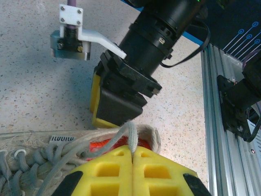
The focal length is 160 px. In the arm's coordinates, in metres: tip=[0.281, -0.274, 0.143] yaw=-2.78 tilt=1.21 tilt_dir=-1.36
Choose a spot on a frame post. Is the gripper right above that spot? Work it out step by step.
Frame post: pixel (218, 122)
Going straight down, the gripper lands at: (91, 193)
Error right in the picture ≈ 0.262 m
Error up in the picture ≈ 0.159 m
Picture right, in the arm's axes = (cos(yaw), sin(yaw)) = (cos(-2.78), sin(-2.78)) = (-0.935, -0.354)
Picture up, in the arm's axes = (-sin(yaw), cos(yaw)) = (0.354, -0.935)
Move = error right * picture right + error up * picture up = 0.262 * (-0.935, -0.354) + 0.159 * (0.354, -0.935) = (-0.189, -0.241) m
New position = tip + move = (0.281, -0.274) + (-0.189, -0.241) = (0.092, -0.515) m
Length of the move = sqrt((-0.189)^2 + (-0.241)^2) = 0.306 m
Lined up (within 0.02 m)? 0.306 >= 0.02, so no
